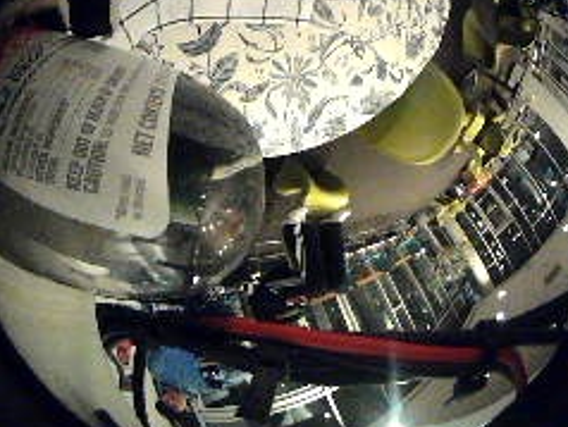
Q1. Compare the depth of the white cloth at (285, 22) and the spot at (313, 254); which is closer to the camera?
A1. The white cloth at (285, 22) is closer.

Q2. Along the viewing direction, how far away is the spot at (332, 32)? Roughly is fine.
A2. The spot at (332, 32) sits about 0.22 m away.

Q3. In the actual world, the spot at (313, 254) is how far from the white cloth at (285, 22)? Roughly is fine.
A3. approx 1.35 m

Q4. need distance the spot at (206, 63) to the spot at (378, 163)
Roughly is fine.
A4. Straight line: 2.30 m.

